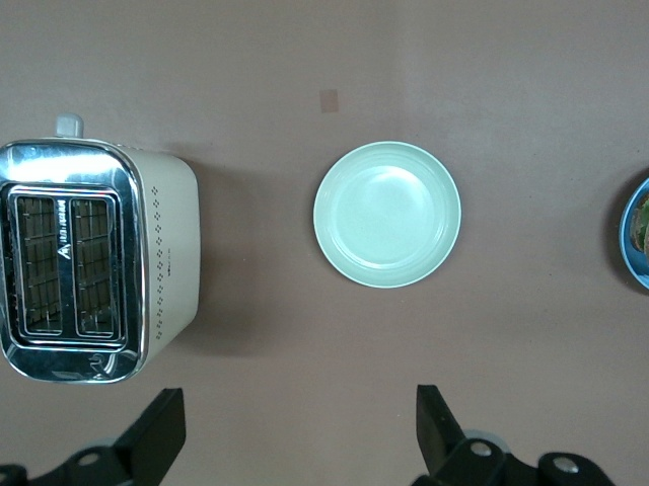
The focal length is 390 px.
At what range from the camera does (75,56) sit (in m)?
0.524

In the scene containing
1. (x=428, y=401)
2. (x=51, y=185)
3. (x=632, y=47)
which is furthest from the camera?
(x=632, y=47)

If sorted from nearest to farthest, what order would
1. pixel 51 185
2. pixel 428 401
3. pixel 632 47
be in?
pixel 428 401, pixel 51 185, pixel 632 47

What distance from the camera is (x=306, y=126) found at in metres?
0.537

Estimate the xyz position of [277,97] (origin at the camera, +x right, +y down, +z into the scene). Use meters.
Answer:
(-0.068, -0.203, 0.531)

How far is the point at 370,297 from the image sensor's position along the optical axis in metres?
0.572

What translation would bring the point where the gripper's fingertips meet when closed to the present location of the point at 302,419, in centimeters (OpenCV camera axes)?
(-2.8, 20.3, 43.8)

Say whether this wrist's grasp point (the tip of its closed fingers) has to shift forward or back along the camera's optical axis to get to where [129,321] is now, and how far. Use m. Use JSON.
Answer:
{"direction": "forward", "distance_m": 0.229}

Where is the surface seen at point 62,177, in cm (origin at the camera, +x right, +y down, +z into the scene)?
(-25.0, -6.6, 36.8)

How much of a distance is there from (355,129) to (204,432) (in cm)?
51.0

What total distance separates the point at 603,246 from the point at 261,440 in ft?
1.926

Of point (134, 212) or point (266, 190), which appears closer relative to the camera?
point (134, 212)

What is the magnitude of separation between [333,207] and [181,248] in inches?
8.02

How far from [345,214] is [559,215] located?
0.998ft

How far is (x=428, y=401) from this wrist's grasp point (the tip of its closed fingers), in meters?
0.055

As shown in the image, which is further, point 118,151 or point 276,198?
point 276,198

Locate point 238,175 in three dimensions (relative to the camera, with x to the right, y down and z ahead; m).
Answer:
(-0.124, -0.100, 0.547)

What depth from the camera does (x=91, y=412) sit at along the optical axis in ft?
1.970

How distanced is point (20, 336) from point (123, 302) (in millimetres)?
109

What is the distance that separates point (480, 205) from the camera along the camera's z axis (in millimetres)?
552

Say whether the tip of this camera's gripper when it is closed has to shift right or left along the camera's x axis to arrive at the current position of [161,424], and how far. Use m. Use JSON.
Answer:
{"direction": "left", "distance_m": 0.045}

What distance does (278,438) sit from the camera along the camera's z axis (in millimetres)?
607

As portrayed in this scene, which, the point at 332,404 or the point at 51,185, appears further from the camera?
the point at 332,404

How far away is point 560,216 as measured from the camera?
0.554 m

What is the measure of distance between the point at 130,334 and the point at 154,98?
324 mm

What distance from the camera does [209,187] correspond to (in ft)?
1.802

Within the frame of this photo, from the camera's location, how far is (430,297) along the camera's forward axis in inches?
22.49
